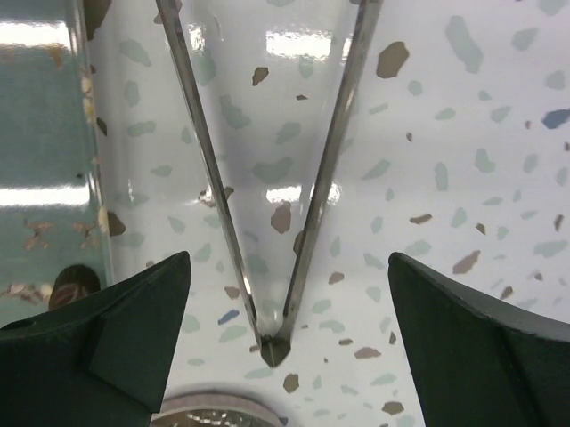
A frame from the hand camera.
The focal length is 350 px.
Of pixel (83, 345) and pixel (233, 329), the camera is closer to pixel (83, 345).
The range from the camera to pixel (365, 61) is 17.4 cm.
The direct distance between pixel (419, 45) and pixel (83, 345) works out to 18.7 cm.
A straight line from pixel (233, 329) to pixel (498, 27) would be 23.2 cm long.
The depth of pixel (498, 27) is 17.7 cm.
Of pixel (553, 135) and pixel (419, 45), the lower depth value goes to pixel (419, 45).
